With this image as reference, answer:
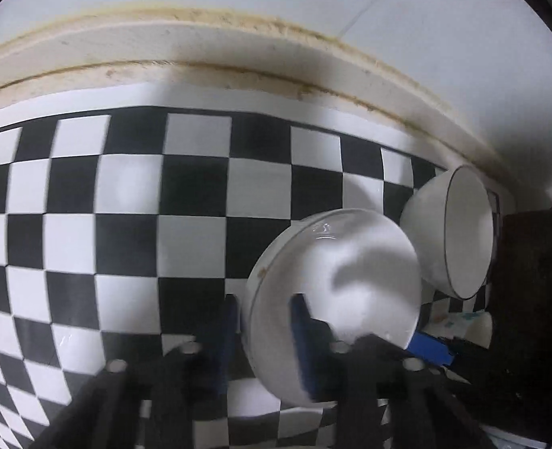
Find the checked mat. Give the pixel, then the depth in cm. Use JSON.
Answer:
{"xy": [72, 220], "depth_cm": 13.2}

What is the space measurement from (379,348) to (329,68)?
0.735 ft

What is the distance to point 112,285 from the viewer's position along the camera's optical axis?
0.14 m

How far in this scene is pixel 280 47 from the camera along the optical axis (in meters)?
0.17

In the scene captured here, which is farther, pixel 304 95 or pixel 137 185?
pixel 304 95

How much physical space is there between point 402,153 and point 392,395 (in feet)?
0.79

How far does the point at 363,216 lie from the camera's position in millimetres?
157

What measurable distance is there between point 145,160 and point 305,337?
0.15m

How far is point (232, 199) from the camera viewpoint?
17.4cm

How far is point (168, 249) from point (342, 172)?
0.501 feet

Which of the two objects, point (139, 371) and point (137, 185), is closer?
point (139, 371)

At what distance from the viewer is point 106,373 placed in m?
0.06

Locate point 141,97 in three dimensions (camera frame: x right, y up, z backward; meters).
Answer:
(-0.102, 0.100, -0.151)

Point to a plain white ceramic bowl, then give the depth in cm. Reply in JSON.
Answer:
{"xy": [345, 281], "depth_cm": 17.4}

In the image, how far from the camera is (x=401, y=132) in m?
0.24

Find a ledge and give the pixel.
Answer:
(180, 50)

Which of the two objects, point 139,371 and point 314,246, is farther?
point 314,246

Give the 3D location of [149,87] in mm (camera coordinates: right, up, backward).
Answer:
(-97, 110, -152)

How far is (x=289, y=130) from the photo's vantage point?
19.1 cm

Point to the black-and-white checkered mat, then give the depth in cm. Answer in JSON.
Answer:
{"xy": [100, 224], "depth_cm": 14.0}

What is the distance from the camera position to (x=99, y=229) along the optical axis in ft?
0.46
